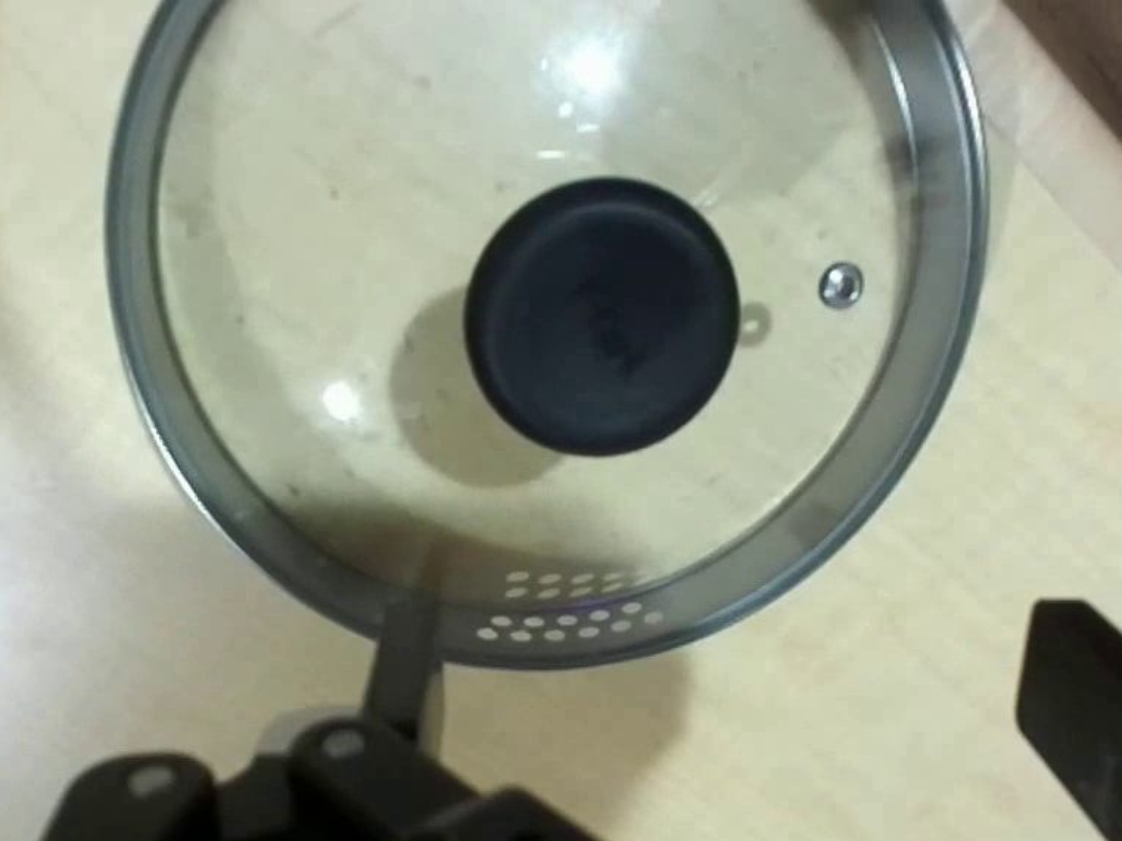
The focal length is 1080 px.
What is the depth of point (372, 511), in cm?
31.0
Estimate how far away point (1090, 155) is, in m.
0.298
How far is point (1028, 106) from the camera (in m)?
0.291
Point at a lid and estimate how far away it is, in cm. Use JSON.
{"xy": [602, 317], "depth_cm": 20.5}
